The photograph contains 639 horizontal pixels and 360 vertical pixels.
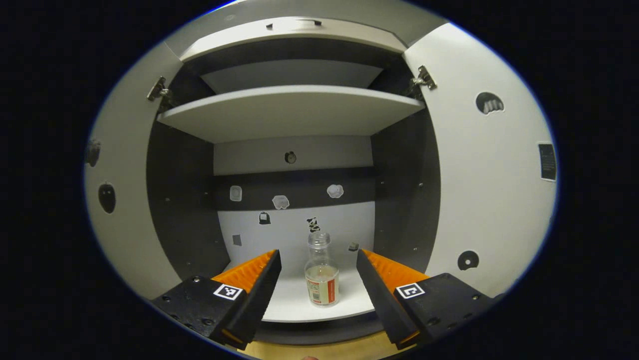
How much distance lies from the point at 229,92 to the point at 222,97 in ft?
0.940

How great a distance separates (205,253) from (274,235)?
0.680 ft

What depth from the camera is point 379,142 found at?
40.5 cm

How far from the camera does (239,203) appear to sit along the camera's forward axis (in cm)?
40.6

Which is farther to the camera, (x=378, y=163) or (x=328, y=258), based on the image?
(x=378, y=163)

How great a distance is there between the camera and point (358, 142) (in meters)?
0.447

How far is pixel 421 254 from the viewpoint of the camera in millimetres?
243

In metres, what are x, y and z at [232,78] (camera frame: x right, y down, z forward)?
(-0.231, -0.318, 0.290)

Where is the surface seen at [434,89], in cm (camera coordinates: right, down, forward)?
(18.8, -17.3, 16.4)

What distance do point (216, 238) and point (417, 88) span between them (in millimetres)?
622

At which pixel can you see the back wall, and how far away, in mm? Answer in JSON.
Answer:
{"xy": [299, 230], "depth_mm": 430}

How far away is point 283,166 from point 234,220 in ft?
0.758

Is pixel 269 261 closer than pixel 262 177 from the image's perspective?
Yes

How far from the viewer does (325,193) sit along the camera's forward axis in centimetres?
43.5

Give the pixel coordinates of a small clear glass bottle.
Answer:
(322, 274)

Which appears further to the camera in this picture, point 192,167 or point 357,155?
point 357,155

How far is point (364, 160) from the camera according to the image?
450 mm

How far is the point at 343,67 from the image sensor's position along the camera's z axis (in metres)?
0.298

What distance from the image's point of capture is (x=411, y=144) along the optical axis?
0.277 metres
